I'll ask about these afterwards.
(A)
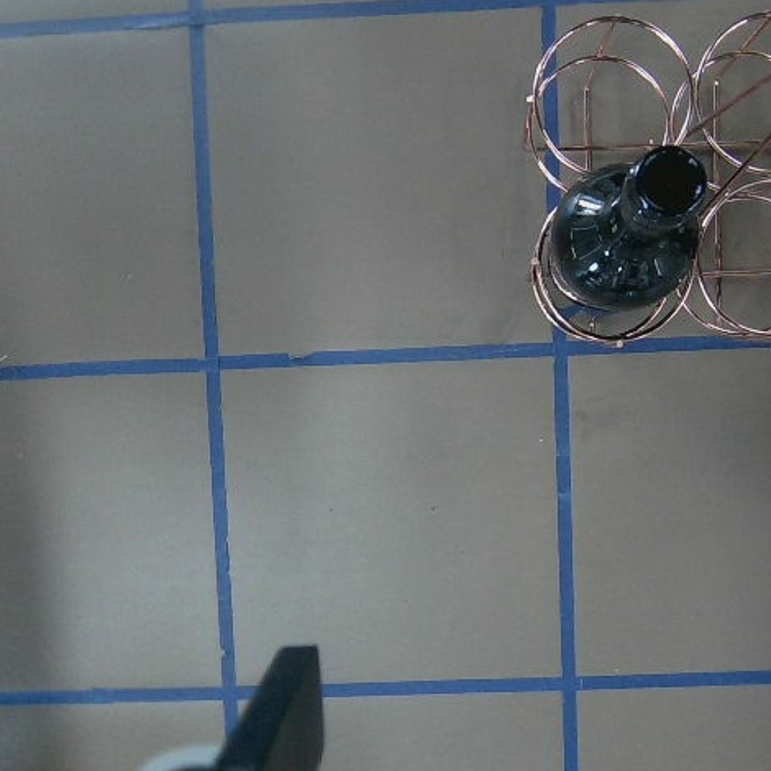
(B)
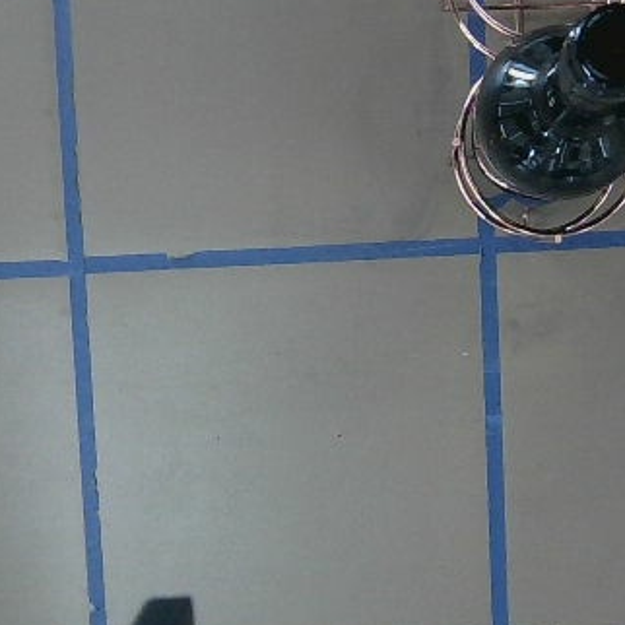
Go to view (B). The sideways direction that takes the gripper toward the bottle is right.
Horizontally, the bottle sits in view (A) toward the right.
